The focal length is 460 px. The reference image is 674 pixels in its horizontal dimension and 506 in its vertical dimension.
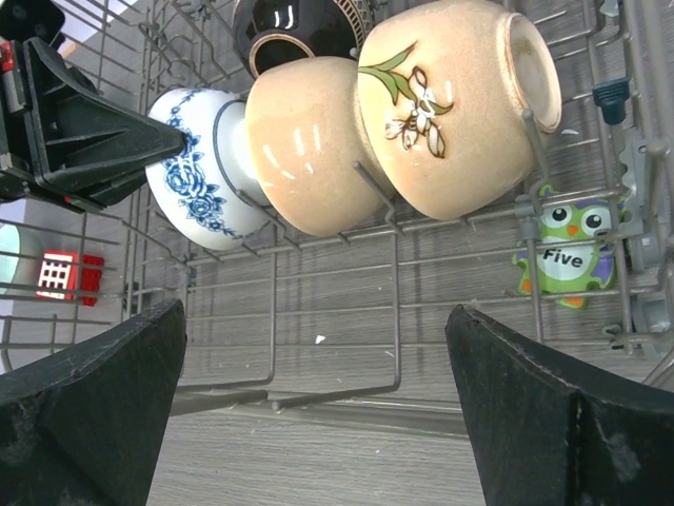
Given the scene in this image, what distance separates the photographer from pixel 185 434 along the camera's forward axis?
43.9 centimetres

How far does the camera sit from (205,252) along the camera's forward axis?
470 mm

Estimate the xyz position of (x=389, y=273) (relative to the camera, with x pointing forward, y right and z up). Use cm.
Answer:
(35.2, 4.0, -1.6)

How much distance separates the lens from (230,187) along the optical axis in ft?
0.95

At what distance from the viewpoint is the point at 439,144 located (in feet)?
0.69

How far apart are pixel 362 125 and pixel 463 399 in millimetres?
162

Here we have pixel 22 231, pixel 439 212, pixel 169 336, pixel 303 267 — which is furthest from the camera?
pixel 22 231

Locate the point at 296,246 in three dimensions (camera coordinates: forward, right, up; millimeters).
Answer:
(402, -36, 6)

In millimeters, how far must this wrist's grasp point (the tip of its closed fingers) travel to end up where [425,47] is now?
133

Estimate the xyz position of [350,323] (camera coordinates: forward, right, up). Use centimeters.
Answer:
(36.1, 1.0, -5.6)

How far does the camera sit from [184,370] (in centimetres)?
45.5

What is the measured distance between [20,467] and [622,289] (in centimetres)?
27.0

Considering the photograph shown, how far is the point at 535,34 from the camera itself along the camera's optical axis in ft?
0.72

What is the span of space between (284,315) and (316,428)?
0.10 meters

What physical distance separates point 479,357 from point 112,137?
0.842 ft

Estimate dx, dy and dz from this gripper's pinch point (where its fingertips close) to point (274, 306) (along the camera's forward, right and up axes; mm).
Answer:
(241, -47, -26)

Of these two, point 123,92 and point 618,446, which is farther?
point 123,92

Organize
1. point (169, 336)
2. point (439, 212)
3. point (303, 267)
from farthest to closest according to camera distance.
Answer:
point (303, 267) → point (439, 212) → point (169, 336)

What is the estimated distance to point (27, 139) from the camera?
0.27 metres

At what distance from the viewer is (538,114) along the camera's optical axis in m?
0.21

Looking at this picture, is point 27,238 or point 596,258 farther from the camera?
point 27,238

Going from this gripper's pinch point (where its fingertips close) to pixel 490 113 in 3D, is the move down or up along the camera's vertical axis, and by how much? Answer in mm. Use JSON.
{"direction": "up", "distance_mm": 81}

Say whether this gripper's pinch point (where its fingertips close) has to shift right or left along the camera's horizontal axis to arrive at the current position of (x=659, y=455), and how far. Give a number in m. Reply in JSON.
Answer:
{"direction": "right", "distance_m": 0.048}

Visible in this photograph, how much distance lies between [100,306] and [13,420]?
556 mm

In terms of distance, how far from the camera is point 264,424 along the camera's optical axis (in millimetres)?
389

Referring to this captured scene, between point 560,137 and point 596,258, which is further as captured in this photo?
point 560,137

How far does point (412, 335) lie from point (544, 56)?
19.5cm
